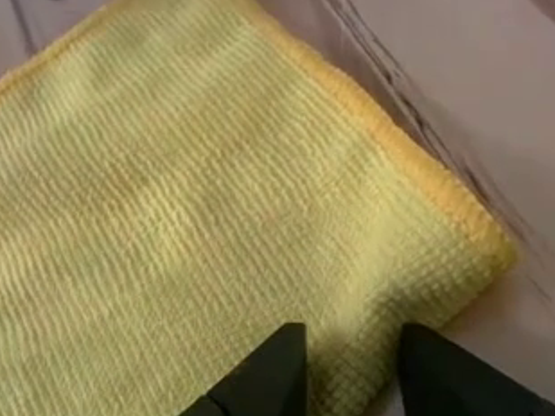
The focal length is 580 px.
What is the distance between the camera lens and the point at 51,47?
0.163 meters

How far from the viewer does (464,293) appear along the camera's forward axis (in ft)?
0.330

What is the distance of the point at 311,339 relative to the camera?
0.346 ft

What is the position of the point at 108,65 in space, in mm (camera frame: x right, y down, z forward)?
(-43, -37, 156)

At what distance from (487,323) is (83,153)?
100 millimetres

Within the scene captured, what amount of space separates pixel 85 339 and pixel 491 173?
0.088 meters

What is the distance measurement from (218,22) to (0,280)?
0.270ft

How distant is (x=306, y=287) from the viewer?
0.111 metres

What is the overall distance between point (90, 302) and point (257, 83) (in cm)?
6.2

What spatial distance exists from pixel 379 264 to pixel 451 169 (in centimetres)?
2.9

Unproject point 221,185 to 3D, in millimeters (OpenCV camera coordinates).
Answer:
(-12, -5, 128)

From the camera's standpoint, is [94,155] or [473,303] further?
[94,155]

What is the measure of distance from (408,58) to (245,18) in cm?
4.5

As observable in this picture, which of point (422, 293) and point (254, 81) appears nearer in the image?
point (422, 293)

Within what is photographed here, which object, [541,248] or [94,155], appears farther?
[94,155]

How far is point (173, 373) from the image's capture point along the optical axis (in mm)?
109

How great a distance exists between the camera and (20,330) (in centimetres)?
12.3

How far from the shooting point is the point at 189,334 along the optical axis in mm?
113

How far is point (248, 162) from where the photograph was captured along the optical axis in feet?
0.425

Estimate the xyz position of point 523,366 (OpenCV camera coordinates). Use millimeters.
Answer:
(42, 27, 96)

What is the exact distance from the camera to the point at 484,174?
116mm
